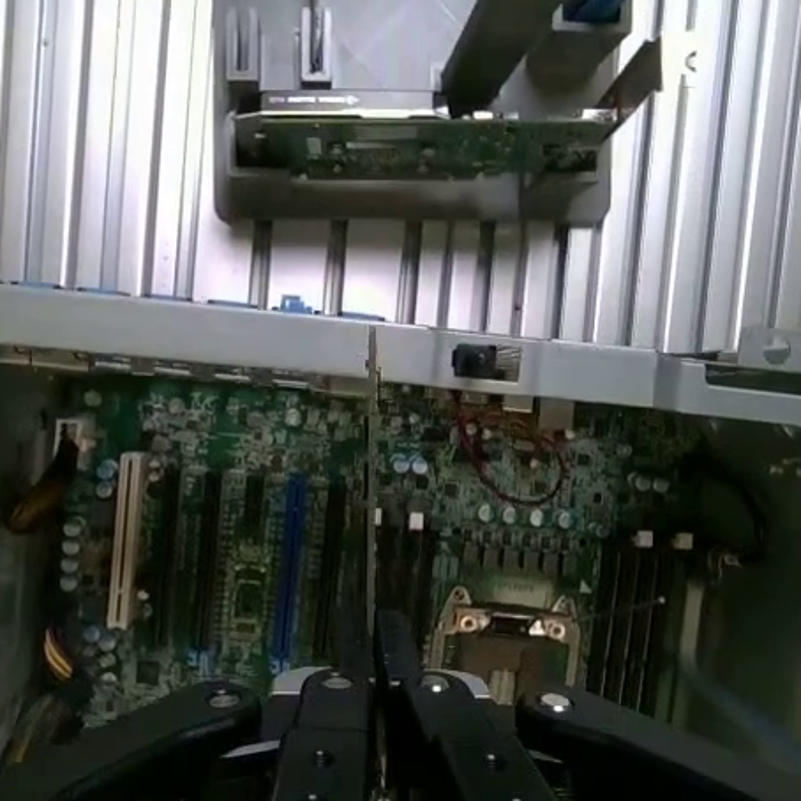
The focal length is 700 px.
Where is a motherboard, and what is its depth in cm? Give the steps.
Position in the image: (214, 556)
Endpoints: (58, 549), (600, 558)
Span in pixels = sqrt((600 - 58)^2 + (558 - 549)^2) = 542 px
True span: about 27.7 cm
Depth = focal length * true span / span in pixels = 700 * 27.7 / 542 = 35.8 cm
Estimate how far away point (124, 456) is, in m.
0.337
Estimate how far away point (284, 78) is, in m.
0.350
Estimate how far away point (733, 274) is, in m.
0.376
